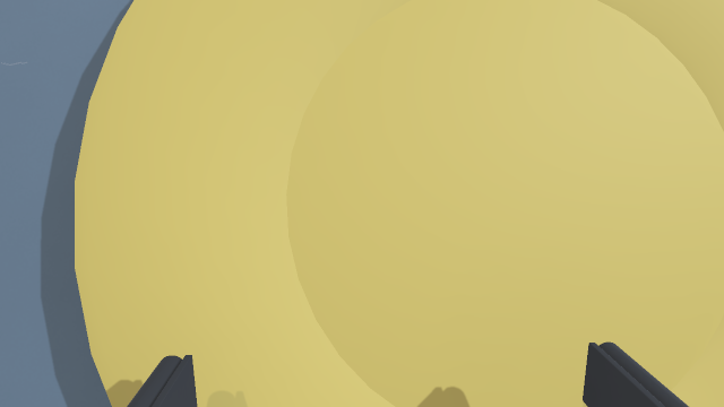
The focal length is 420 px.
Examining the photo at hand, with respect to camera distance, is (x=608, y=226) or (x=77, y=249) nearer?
(x=77, y=249)

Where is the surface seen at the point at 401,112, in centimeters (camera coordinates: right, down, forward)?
(1.2, -2.7, 12.5)

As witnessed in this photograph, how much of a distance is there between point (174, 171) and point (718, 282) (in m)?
0.16

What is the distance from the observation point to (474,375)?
0.12 m

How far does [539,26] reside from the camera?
0.431 feet

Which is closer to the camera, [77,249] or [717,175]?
[77,249]

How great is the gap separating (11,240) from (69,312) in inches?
1.01

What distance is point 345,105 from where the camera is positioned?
0.407ft

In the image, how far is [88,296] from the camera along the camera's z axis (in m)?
0.10

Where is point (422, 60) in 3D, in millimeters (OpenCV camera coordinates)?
(18, -43, 127)

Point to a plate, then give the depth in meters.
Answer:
[405, 199], 0.123 meters

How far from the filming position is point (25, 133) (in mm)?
120

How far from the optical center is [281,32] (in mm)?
119

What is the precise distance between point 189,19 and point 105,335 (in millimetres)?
84

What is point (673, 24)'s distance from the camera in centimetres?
13.3

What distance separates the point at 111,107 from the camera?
0.356 feet

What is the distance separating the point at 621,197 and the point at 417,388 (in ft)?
0.27
